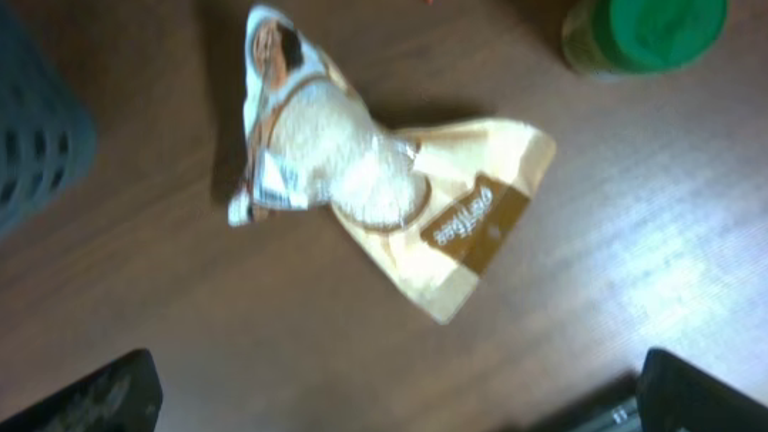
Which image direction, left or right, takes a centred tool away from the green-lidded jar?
Left.
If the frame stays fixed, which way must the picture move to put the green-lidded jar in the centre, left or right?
Left.
